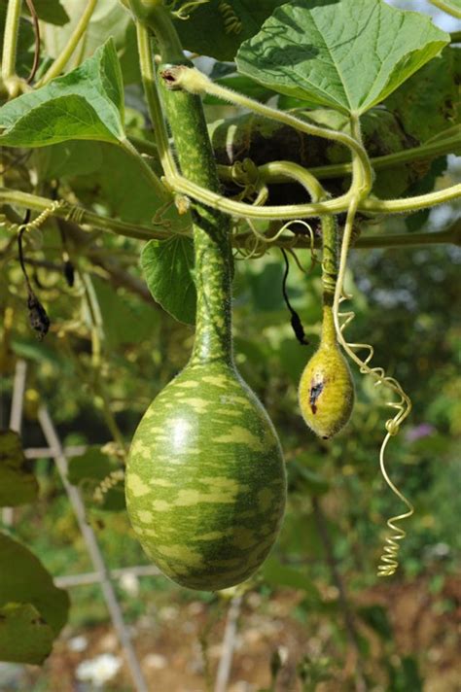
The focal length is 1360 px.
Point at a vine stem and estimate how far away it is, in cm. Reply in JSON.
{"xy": [274, 114], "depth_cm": 87.3}
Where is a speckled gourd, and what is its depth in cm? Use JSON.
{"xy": [204, 422], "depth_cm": 91.5}
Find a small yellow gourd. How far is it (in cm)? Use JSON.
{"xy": [328, 359], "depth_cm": 90.8}
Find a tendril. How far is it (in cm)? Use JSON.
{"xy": [385, 381], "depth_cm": 94.6}
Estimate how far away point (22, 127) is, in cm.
89.7
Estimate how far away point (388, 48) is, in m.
0.914
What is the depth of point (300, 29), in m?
0.936
